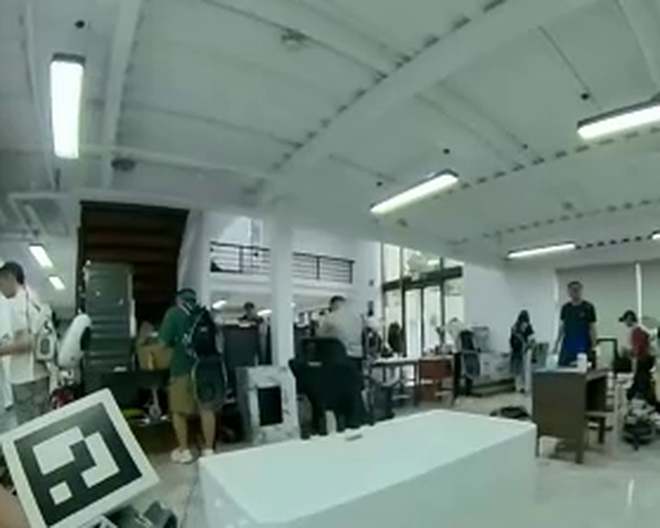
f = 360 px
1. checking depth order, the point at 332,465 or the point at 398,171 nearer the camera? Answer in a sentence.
Of the point at 332,465 and the point at 398,171, the shallower in depth is the point at 332,465.
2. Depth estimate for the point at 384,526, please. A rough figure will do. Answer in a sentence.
In this image, the depth of the point at 384,526 is roughly 0.9 m.
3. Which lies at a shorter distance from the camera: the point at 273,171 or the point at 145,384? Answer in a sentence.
Of the point at 145,384 and the point at 273,171, the one nearer the lens is the point at 145,384.
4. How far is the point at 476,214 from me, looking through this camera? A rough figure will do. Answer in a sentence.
The camera's distance to the point at 476,214 comes out to 4.7 m.
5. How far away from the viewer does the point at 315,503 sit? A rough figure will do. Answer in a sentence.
The camera sees the point at 315,503 at a depth of 0.8 m.
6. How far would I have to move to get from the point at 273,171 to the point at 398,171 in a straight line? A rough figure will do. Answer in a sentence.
From the point at 273,171 to the point at 398,171 it is 1.3 m.
